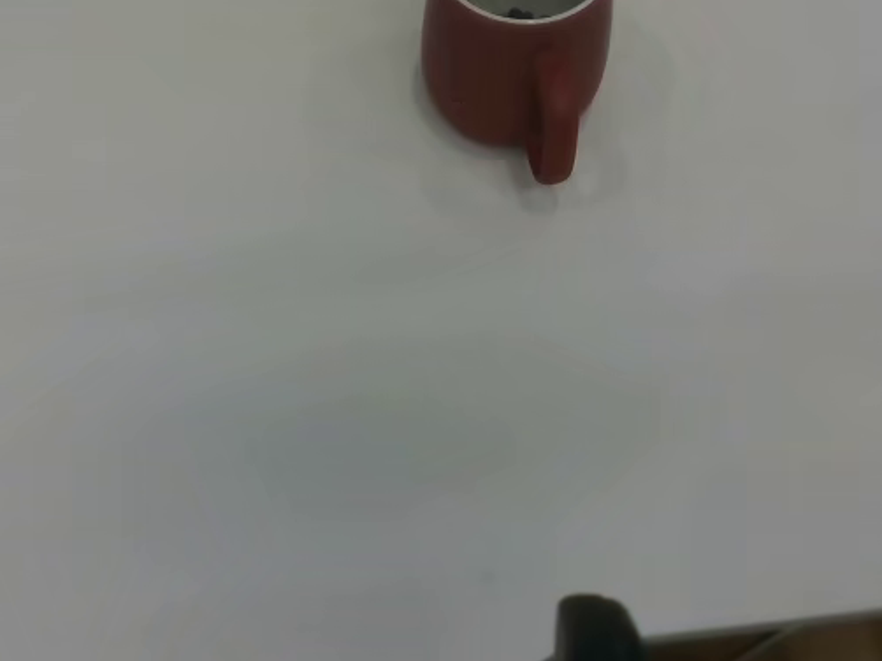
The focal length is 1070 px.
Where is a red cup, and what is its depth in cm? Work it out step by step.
Pixel: (512, 79)
Edge pixels: (427, 87), (598, 87)
Apparent size = 598 − 427 = 171 px
Real size ≈ 8.8 cm
Distance from the camera = focal length × real size ÷ apparent size = 1070 × 8.8 ÷ 171 = 55.1 cm
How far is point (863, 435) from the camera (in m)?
0.50
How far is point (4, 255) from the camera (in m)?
0.54
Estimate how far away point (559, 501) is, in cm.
48.9
